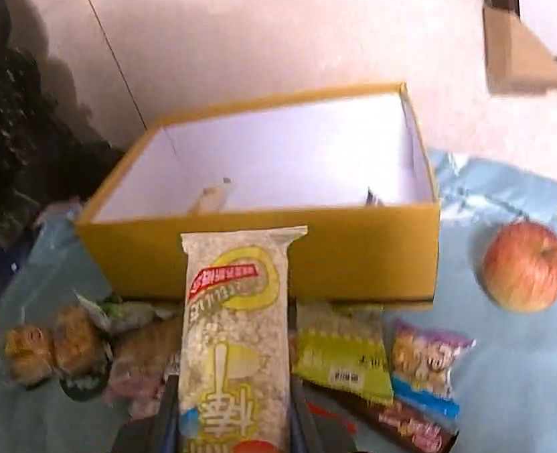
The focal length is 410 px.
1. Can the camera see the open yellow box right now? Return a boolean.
True
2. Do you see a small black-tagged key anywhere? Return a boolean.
False
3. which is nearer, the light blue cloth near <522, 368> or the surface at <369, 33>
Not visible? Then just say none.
light blue cloth near <522, 368>
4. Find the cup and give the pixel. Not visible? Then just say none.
none
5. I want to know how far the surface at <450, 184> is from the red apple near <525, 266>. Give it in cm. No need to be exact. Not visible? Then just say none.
19
